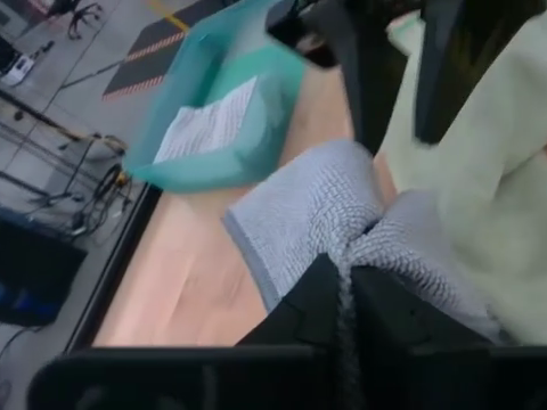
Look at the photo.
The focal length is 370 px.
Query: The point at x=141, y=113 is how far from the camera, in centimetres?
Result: 298.7 centimetres
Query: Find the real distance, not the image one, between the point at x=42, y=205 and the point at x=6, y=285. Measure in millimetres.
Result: 1035 millimetres
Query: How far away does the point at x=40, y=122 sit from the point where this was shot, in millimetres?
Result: 2908 millimetres
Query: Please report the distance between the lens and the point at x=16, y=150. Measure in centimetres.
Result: 358.8 centimetres
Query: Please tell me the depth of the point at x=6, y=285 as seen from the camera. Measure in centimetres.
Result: 213.5 centimetres
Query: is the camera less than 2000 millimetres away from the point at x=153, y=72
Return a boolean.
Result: false
